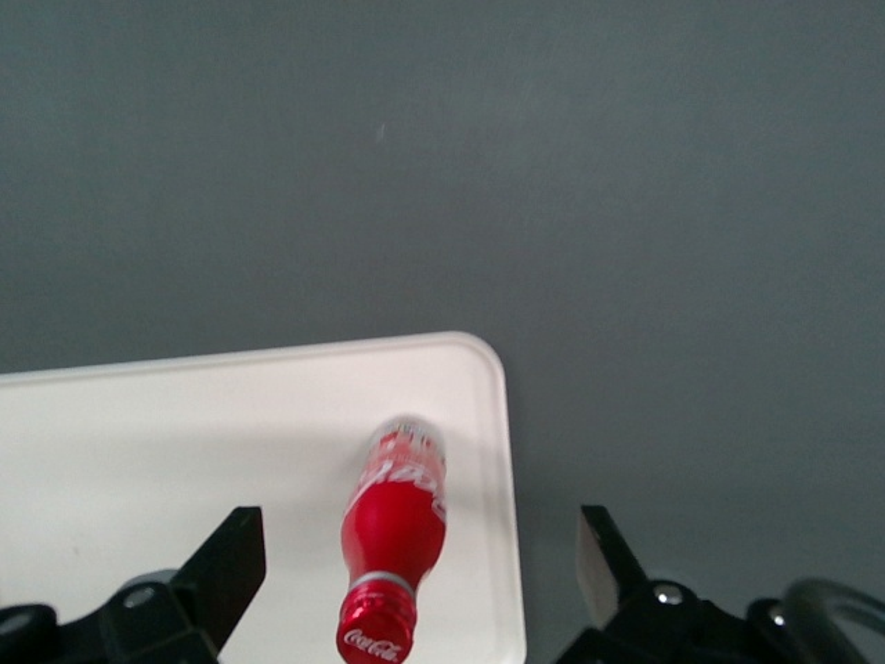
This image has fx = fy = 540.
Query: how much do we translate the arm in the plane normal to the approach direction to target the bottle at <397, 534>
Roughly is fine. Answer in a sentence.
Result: Aligning the claw with the bottle at <397, 534> in the gripper's frame takes 1 cm to the left and 5 cm down.
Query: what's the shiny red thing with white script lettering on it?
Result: a coca-cola bottle
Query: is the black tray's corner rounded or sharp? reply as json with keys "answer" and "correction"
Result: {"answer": "rounded", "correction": "the tray is white, not black"}
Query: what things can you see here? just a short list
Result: a coca-cola bottle, a tray, black gripper fingers, a grey surface
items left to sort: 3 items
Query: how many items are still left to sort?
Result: 3 items
